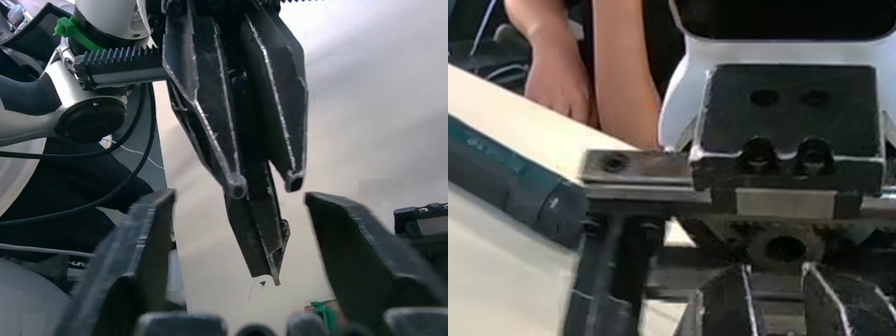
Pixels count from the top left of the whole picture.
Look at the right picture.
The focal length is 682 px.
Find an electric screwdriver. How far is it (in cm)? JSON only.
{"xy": [468, 154], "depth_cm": 43.5}
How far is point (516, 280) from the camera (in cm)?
38.2
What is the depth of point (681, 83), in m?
0.15
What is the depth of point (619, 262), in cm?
13.6
